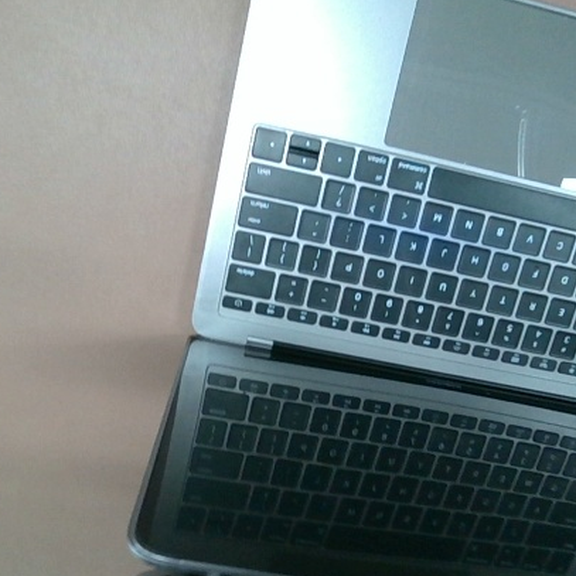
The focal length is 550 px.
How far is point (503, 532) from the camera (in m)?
0.181
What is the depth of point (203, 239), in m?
0.306
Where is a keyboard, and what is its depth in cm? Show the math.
Location: (358, 241)
Endpoints: (444, 349), (482, 178)
Size in pixels = √((482 − 444)² + (349 − 178)²) = 175 px
Physical size ≈ 9.8 cm
Distance = focal length × physical size ÷ size in pixels = 550 × 9.8 ÷ 175 = 30.8 cm
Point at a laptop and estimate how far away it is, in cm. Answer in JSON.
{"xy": [450, 309], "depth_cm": 31.7}
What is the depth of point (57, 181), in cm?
29.5
